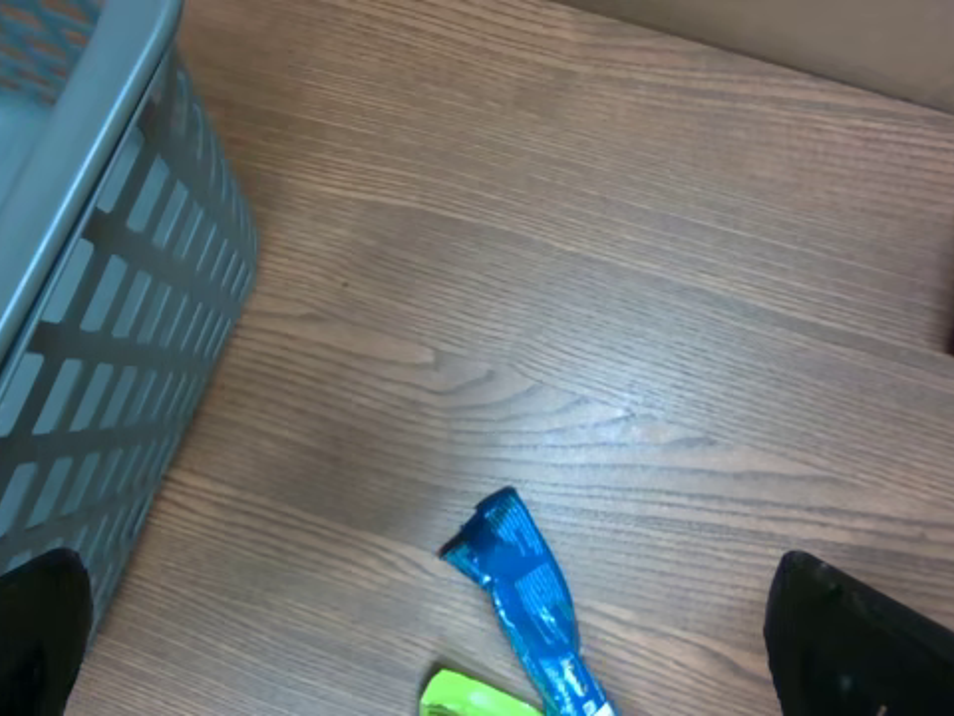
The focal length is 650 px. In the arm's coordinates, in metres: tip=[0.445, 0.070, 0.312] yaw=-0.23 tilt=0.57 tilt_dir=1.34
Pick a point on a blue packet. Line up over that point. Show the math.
Blue packet: at (497, 549)
Going straight down, the gripper lands at: (413, 472)
Offset right in the picture ≈ 0.050 m
Offset up in the picture ≈ -0.044 m
Picture right, in the arm's axes = (cos(yaw), sin(yaw)) = (cos(-0.23), sin(-0.23)) = (0.974, -0.228)
Picture up, in the arm's axes = (-sin(yaw), cos(yaw)) = (0.228, 0.974)
Move = offset right · picture right + offset up · picture up = 0.050 · (0.974, -0.228) + (-0.044) · (0.228, 0.974) = (0.039, -0.054) m
New position = tip + move = (0.445, 0.070) + (0.039, -0.054) = (0.484, 0.016) m
Distance to move = √(0.039² + (-0.054)²) = 0.067 m
Lined up before moving (within 0.02 m)? 0.067 ≥ 0.02, so no
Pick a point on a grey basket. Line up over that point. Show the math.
Grey basket: at (20, 241)
Going straight down, the gripper lands at: (413, 472)
Offset right in the picture ≈ -0.089 m
Offset up in the picture ≈ 0.064 m
Picture right, in the arm's axes = (cos(yaw), sin(yaw)) = (cos(-0.23), sin(-0.23)) = (0.974, -0.228)
Picture up, in the arm's axes = (-sin(yaw), cos(yaw)) = (0.228, 0.974)
Move = offset right · picture right + offset up · picture up = -0.089 · (0.974, -0.228) + 0.064 · (0.228, 0.974) = (-0.072, 0.083) m
New position = tip + move = (0.445, 0.070) + (-0.072, 0.083) = (0.373, 0.153) m
Distance to move = √((-0.072)² + 0.083²) = 0.110 m
Lined up before moving (within 0.02 m)? 0.110 ≥ 0.02, so no
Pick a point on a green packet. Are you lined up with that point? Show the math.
Green packet: at (452, 685)
Going straight down, the gripper lands at: (413, 472)
Offset right in the picture ≈ 0.025 m
Offset up in the picture ≈ -0.128 m
Picture right, in the arm's axes = (cos(yaw), sin(yaw)) = (cos(-0.23), sin(-0.23)) = (0.974, -0.228)
Picture up, in the arm's axes = (-sin(yaw), cos(yaw)) = (0.228, 0.974)
Move = offset right · picture right + offset up · picture up = 0.025 · (0.974, -0.228) + (-0.128) · (0.228, 0.974) = (-0.005, -0.130) m
New position = tip + move = (0.445, 0.070) + (-0.005, -0.130) = (0.440, -0.060) m
Distance to move = √((-0.005)² + (-0.130)²) = 0.130 m
Lined up (within 0.02 m)? 0.130 ≥ 0.02, so no
